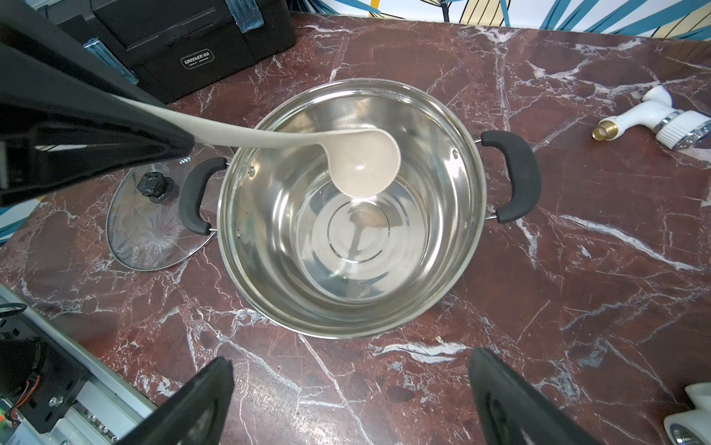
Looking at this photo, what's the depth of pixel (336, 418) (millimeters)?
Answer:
273 mm
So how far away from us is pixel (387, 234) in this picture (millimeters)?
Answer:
339 mm
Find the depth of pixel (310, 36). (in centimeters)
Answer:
53.3 cm
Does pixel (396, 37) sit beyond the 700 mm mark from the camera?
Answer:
no
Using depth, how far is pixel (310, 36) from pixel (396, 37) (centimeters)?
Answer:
18.5 cm
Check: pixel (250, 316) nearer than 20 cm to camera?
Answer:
no
